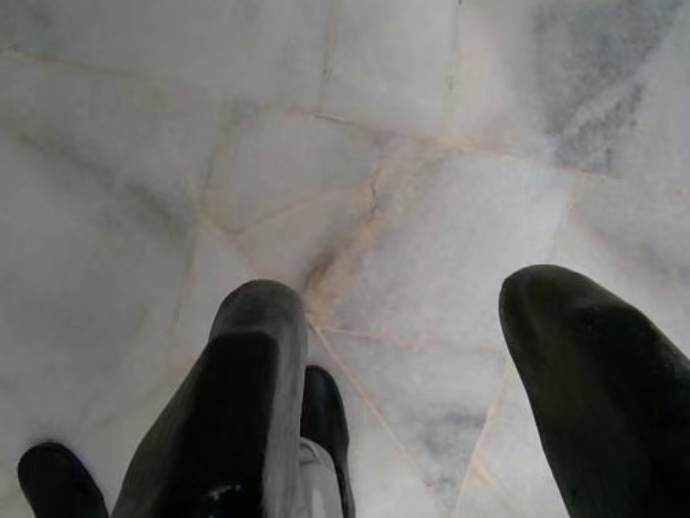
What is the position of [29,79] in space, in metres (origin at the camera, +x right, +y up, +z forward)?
(-0.382, 0.218, 0.676)

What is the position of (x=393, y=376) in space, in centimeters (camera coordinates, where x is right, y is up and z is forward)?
(5.7, -13.8, 64.5)

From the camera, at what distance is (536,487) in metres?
0.638

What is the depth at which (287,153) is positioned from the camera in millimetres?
663

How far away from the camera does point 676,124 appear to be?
0.661 meters

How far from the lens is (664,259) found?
65.4cm

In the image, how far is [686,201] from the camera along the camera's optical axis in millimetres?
657

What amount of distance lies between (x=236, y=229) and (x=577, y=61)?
45.3 centimetres

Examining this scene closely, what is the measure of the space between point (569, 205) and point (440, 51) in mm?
239

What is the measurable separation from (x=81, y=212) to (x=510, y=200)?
0.510m

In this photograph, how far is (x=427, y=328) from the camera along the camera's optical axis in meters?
0.648

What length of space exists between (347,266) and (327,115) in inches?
7.16

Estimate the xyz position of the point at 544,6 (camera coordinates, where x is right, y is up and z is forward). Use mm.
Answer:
(239, 302, 671)

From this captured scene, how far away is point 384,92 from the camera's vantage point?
0.666m

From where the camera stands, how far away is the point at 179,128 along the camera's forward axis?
66.8cm

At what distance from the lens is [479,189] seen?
657 mm

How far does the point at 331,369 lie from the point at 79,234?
34.1 cm

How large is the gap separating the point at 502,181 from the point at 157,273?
422mm
